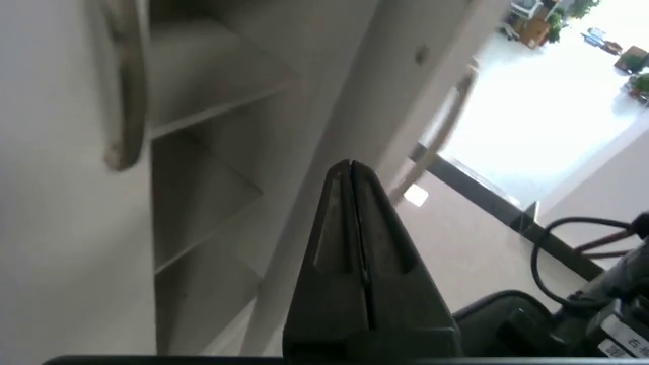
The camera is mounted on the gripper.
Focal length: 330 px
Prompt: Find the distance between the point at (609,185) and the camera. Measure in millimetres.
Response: 1199

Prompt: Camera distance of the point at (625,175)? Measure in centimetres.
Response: 116.1

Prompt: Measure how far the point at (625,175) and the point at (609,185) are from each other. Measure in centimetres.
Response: 5.4

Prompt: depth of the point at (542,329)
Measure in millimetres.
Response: 285

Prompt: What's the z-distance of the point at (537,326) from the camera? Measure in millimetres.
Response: 288

